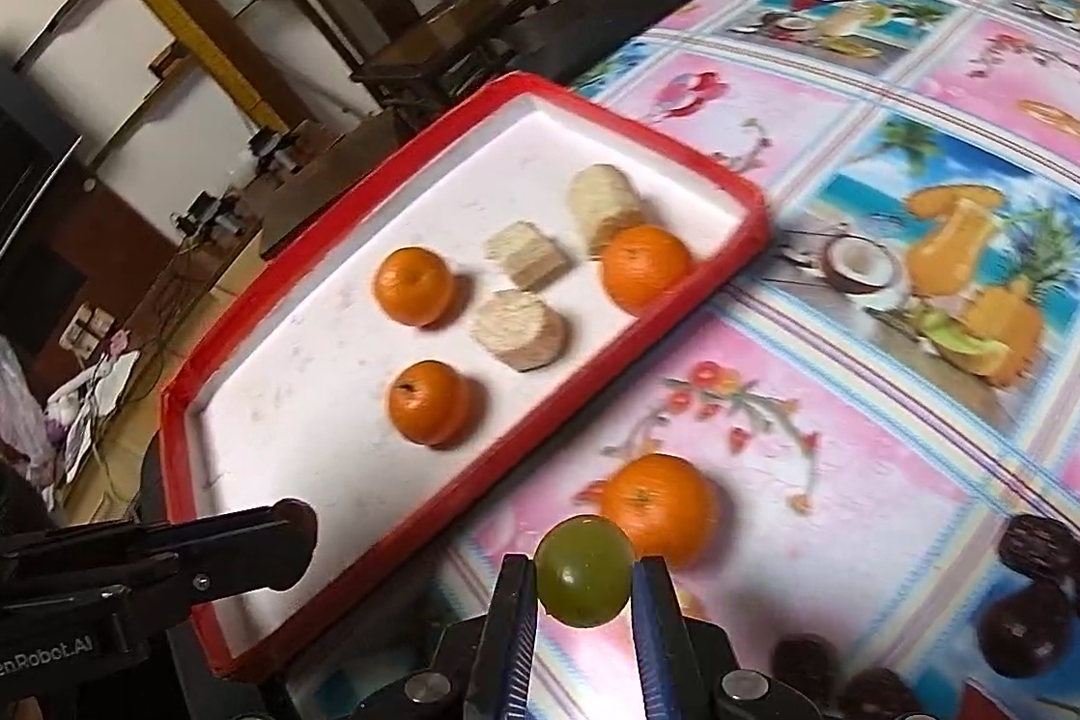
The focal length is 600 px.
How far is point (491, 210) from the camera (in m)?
0.297
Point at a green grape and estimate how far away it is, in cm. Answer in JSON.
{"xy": [587, 556], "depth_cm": 12.5}
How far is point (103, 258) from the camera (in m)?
1.473
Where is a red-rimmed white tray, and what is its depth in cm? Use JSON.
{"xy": [275, 407], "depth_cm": 29.4}
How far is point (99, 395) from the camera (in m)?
1.439
